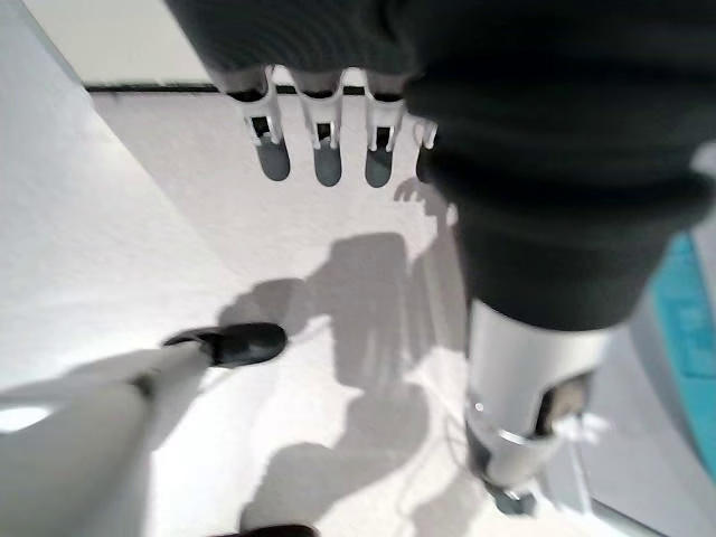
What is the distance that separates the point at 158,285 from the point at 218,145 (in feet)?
0.88

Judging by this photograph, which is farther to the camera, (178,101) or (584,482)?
(178,101)

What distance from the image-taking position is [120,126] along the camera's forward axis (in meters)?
0.59

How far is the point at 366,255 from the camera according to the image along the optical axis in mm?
621

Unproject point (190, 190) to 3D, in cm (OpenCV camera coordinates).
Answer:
(-27.7, -18.1, 59.1)

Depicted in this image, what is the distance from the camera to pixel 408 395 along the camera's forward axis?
0.59 m

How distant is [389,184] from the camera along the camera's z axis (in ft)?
2.15

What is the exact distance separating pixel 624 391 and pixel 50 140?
2.881 ft

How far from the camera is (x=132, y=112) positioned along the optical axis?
1.969ft

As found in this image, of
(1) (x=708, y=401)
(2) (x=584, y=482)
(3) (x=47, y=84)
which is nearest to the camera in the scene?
(1) (x=708, y=401)

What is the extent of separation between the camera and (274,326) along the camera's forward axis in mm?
560

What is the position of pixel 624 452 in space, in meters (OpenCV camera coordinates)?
(0.293, 0.168, 0.372)

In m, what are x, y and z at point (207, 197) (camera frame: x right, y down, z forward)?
(-0.250, -0.171, 0.594)

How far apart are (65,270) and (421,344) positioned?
58.0 cm

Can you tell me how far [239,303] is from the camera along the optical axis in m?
0.57

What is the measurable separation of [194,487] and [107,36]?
678 mm

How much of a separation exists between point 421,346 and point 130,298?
481 millimetres

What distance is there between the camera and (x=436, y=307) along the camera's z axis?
0.63 m

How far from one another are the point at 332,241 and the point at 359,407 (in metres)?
0.29

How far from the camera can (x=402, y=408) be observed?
58.4 cm

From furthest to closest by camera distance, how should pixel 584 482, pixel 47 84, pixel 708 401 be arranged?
pixel 47 84 > pixel 584 482 > pixel 708 401
